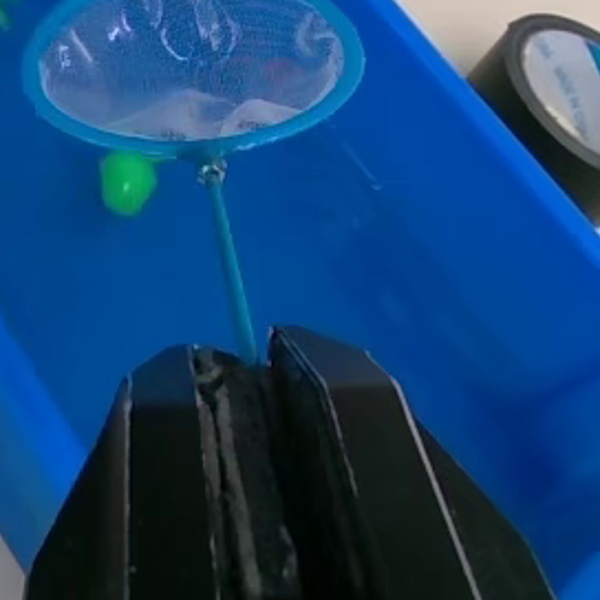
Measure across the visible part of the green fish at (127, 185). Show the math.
Physical size ≈ 1.7 cm
Edges: (100, 185), (155, 185)
Size in the image = 155 − 100 = 55 px
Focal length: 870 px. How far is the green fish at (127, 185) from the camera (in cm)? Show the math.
Depth = focal length × physical size / size in the image = 870 × 1.7 / 55 = 26.9 cm
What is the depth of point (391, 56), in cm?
26.8
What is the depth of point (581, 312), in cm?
26.1
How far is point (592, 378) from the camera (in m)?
0.264
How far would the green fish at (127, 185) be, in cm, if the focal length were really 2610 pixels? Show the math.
Depth = focal length × physical size / size in the image = 2610 × 1.7 / 55 = 80.7 cm
